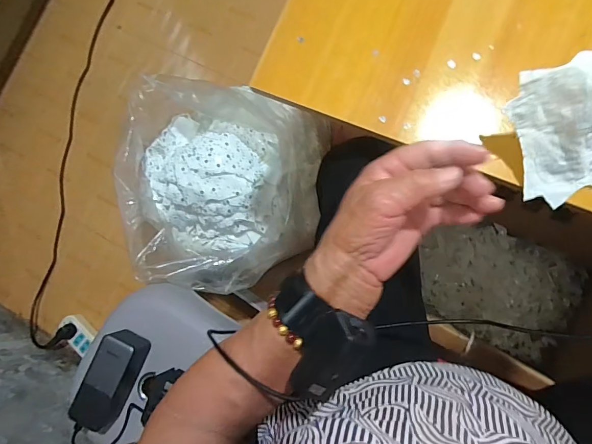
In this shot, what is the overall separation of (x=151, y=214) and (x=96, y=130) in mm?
414

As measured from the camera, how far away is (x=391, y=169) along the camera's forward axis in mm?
273

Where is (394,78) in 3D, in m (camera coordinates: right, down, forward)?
(0.098, -0.140, 0.365)

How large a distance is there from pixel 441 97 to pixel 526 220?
47.6 centimetres

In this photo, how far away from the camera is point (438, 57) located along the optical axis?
35.6 centimetres

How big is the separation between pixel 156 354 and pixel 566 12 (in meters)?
0.677

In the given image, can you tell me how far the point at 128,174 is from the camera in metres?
0.645

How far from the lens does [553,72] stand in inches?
10.77

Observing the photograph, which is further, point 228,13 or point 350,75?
point 228,13

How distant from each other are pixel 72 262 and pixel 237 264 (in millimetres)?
529

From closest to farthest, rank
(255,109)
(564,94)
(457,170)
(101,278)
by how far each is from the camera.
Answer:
1. (457,170)
2. (564,94)
3. (255,109)
4. (101,278)

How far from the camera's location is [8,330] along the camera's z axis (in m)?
0.889

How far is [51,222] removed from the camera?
100.9cm

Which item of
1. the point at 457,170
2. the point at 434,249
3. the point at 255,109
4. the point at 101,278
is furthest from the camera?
the point at 101,278

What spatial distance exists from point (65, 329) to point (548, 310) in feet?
3.373

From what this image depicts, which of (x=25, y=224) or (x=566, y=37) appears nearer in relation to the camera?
(x=566, y=37)

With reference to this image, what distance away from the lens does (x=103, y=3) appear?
983 mm

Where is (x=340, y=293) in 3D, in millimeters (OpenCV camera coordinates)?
(33, 53, 274)

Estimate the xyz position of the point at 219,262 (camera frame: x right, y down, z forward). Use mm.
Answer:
(-126, 69, 638)

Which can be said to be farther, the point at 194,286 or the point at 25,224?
the point at 25,224

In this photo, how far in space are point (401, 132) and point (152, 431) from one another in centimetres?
33.6

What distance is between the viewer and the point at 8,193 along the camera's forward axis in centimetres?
97.2

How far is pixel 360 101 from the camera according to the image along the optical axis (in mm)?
371
